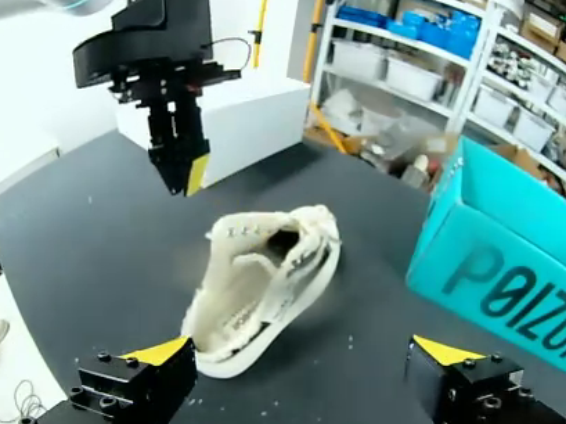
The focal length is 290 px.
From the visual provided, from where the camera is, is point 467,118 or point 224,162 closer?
point 224,162

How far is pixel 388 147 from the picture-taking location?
1.769 metres

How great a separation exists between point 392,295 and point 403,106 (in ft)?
7.391

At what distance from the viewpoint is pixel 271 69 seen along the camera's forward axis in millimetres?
2116

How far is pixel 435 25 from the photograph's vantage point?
1596 mm

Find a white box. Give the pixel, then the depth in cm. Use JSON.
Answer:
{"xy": [241, 119], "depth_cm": 49.1}

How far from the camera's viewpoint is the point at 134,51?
152 millimetres

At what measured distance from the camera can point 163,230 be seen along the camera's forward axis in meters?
0.414

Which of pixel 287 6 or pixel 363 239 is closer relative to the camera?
pixel 363 239

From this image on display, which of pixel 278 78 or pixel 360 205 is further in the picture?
pixel 278 78

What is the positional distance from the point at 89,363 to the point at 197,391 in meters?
0.226

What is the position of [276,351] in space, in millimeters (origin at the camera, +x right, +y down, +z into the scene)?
(-9, 150, 291)

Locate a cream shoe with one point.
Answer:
(262, 279)

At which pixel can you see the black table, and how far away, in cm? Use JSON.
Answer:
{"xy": [80, 232], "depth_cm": 38.8}

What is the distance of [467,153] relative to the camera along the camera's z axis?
0.485 metres

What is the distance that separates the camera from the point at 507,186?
1.502 feet

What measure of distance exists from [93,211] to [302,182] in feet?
1.266

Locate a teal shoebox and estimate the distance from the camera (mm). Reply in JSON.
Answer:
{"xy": [518, 279], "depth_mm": 267}

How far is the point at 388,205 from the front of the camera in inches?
20.88

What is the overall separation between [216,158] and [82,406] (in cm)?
46.8

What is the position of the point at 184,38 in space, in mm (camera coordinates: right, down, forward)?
(-75, -131, 183)
